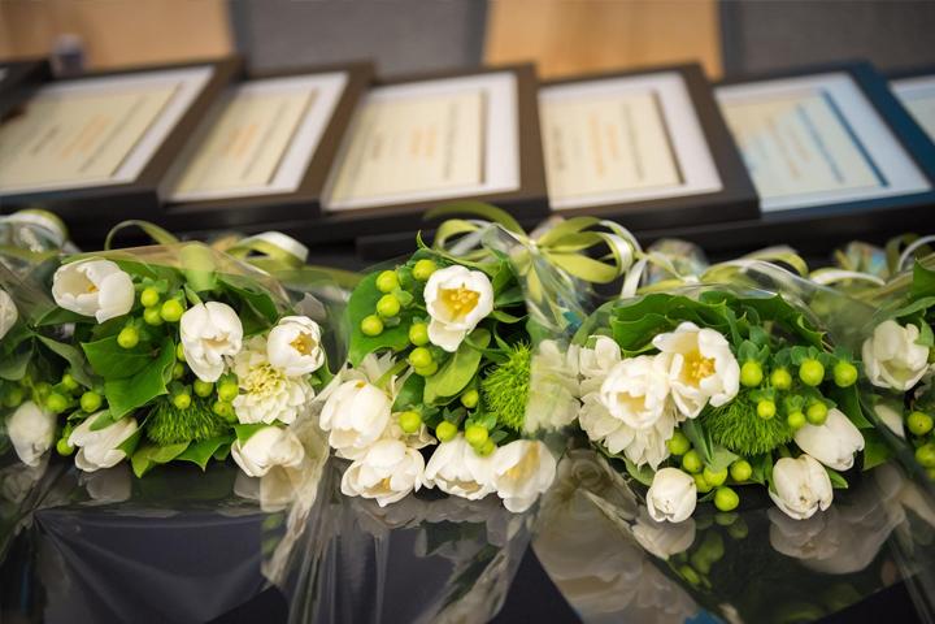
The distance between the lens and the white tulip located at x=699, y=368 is 0.98 m.
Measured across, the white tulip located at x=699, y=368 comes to 0.06 m.
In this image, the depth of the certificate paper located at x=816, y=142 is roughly 1.44 m.
